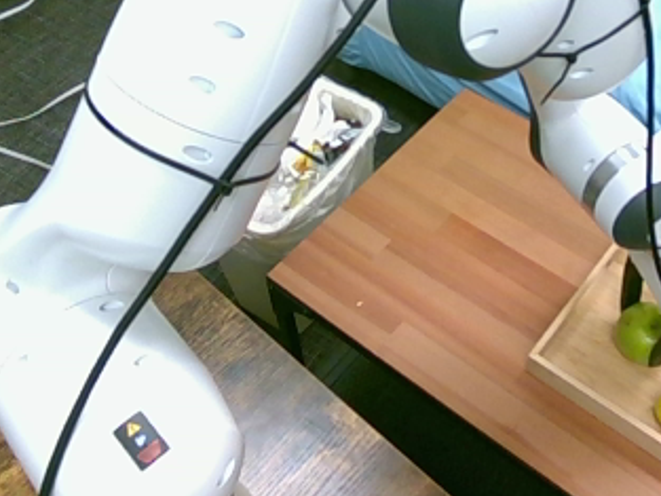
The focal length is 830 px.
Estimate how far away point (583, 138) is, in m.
0.76
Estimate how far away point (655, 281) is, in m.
0.89
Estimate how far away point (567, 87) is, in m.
0.58
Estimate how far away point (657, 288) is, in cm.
88.4
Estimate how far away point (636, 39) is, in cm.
54.8
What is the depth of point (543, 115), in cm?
76.5
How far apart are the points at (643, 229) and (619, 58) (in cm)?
22.2
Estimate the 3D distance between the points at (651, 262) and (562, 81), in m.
0.40
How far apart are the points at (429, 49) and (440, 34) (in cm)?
1.0
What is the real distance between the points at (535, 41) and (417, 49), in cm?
6.0
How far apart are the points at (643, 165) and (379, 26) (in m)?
0.37
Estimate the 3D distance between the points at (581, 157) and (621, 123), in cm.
4.9
